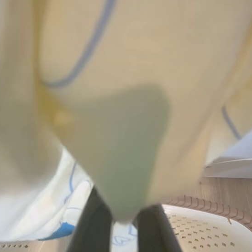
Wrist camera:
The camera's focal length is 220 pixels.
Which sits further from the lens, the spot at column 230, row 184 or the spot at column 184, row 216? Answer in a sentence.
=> Between the spot at column 184, row 216 and the spot at column 230, row 184, the one lying at greater depth is the spot at column 230, row 184.
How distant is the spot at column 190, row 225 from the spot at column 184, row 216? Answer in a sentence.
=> The distance of the spot at column 184, row 216 from the spot at column 190, row 225 is about 1.9 cm.
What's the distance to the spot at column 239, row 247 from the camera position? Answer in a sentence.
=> The estimated depth of the spot at column 239, row 247 from the camera is 20.2 cm.
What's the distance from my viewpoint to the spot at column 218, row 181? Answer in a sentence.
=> From where the picture was taken, the spot at column 218, row 181 is about 40.8 cm away.
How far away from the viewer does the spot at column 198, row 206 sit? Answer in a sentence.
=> The z-distance from the camera to the spot at column 198, row 206 is 21.6 cm.
